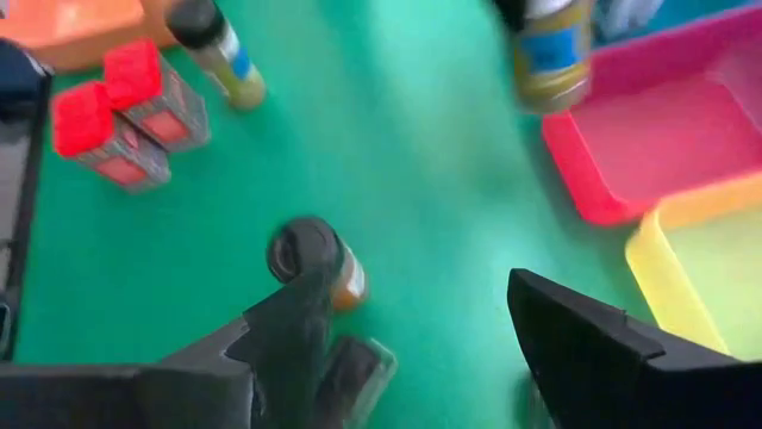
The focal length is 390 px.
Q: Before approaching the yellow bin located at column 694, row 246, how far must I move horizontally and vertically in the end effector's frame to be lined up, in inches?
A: Move the gripper 9.0 inches to the right and 2.7 inches down.
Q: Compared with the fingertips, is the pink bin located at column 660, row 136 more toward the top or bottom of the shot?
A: The pink bin located at column 660, row 136 is closer to the top edge than the fingertips.
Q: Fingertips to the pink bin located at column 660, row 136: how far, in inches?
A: Approximately 13.1 inches.
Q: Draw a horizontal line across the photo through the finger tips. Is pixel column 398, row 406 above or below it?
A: Pixel column 398, row 406 appears below the finger tips in the photo.
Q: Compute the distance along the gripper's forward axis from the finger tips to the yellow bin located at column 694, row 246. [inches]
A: About 6.9 inches along the axis.
